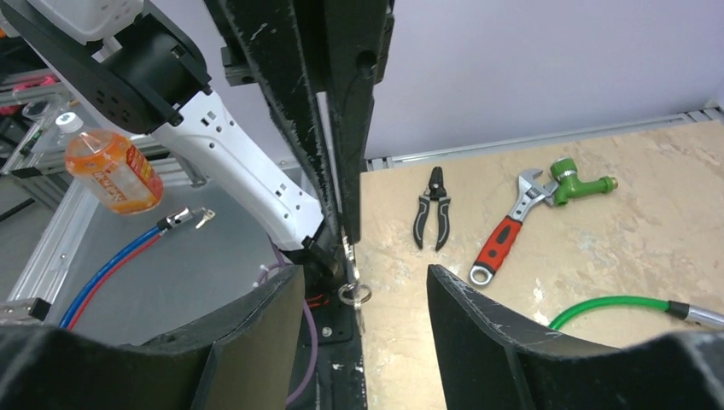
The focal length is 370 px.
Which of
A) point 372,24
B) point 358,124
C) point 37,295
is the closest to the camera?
point 372,24

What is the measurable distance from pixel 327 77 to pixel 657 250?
2.016 feet

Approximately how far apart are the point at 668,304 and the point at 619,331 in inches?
2.92

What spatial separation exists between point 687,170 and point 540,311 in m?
0.388

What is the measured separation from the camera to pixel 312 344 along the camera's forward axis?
49.2 cm

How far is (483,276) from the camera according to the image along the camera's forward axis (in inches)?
21.57

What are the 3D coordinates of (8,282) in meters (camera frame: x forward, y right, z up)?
(1.641, -1.614, -0.323)

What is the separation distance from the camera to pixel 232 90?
62.7cm

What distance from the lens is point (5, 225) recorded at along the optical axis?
1866 mm

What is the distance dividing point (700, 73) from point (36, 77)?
174.0cm

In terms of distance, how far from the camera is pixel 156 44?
31.5 centimetres

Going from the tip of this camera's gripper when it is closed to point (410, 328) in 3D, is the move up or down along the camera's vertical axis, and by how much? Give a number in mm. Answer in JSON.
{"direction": "down", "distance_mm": 139}

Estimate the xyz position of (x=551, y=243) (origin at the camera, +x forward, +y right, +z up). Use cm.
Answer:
(57.1, 28.3, -5.1)

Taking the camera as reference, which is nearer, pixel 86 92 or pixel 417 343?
pixel 86 92

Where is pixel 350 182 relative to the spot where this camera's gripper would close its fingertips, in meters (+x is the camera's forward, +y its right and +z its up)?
(0.005, -0.006, 0.038)

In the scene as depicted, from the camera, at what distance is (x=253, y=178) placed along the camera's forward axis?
0.397m

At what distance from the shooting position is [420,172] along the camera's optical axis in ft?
2.270

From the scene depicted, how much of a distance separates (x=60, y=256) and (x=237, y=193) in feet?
1.614

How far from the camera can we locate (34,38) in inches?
11.39

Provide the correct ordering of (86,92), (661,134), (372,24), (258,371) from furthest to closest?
(661,134) > (86,92) > (372,24) > (258,371)

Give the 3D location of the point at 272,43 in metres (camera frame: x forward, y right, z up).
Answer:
(0.117, -0.030, 0.053)

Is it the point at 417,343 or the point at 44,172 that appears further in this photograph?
the point at 44,172

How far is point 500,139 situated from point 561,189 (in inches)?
7.98

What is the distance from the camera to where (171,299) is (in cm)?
58.1

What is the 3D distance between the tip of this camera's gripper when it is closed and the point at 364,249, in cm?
45.8

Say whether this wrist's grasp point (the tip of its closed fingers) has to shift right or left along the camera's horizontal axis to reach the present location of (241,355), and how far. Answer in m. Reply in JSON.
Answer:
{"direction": "left", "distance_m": 0.022}

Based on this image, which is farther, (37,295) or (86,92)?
(37,295)
